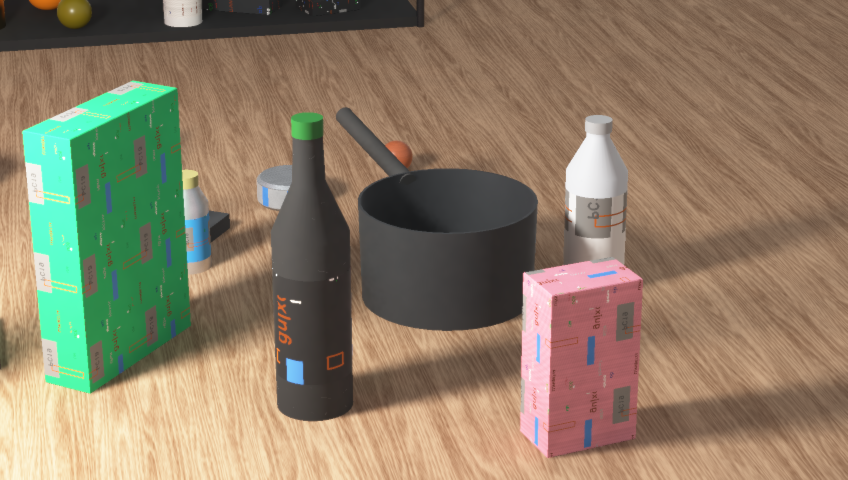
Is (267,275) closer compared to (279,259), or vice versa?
(279,259)

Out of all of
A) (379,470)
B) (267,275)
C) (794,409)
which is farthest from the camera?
(267,275)

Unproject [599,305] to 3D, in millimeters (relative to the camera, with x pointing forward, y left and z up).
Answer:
(1678, -162, -60)

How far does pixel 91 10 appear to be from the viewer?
3004 mm

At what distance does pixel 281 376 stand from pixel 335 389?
0.055 metres

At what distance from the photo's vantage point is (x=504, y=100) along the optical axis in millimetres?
2714

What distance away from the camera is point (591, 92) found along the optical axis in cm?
274.9

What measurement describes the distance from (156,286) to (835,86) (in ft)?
4.202

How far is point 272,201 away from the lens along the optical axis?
2.297 meters

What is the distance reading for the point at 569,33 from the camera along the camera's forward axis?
3.044 meters

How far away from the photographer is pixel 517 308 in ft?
6.587

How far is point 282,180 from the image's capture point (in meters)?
2.306

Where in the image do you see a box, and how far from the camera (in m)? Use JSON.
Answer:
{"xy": [580, 355], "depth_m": 1.690}

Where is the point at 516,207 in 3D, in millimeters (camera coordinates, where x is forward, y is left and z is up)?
(2084, -106, 37)

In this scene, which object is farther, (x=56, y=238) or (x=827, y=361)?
(x=827, y=361)

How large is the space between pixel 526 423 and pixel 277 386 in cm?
25.1

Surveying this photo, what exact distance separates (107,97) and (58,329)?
24.1 centimetres

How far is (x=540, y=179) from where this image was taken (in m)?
2.406
